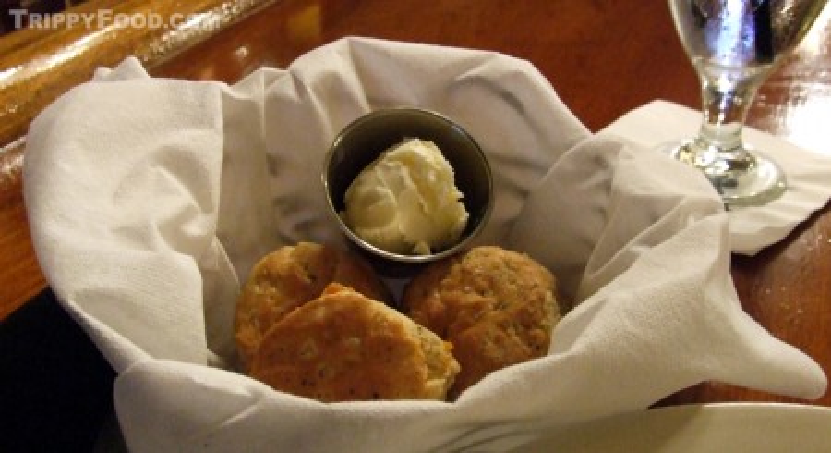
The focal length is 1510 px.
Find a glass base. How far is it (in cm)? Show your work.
Position in the image: (735, 174)
Endpoints: (665, 148), (783, 193)
Span in pixels = sqrt((783 - 665)**2 + (193 - 148)**2) = 126 px
Physical span ~ 6.0 cm
Distance from the camera = focal length * physical span / span in pixels = 1510 * 6.0 / 126 = 71.9 cm
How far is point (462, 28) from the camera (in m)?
0.814
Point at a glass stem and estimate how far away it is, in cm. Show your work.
Position in the image: (726, 119)
Endpoints: (728, 82), (730, 167)
Span in pixels = sqrt((730 - 728)**2 + (167 - 82)**2) = 85 px
Physical span ~ 4.1 cm
Distance from the camera = focal length * physical span / span in pixels = 1510 * 4.1 / 85 = 72.8 cm
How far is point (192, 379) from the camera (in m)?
0.496
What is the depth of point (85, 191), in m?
0.562
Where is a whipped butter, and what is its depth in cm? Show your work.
Position in the image: (407, 200)
Endpoints: (344, 200), (460, 200)
Span in pixels = 460 - 344 = 116 px
Physical span ~ 4.6 cm
Distance from the camera = focal length * physical span / span in pixels = 1510 * 4.6 / 116 = 59.9 cm
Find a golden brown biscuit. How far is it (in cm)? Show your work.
Position in the image: (353, 352)
Endpoints: (261, 344), (457, 363)
Span in pixels = sqrt((457 - 261)**2 + (363 - 344)**2) = 197 px
Physical span ~ 6.9 cm
Distance from the camera = focal length * physical span / span in pixels = 1510 * 6.9 / 197 = 52.9 cm
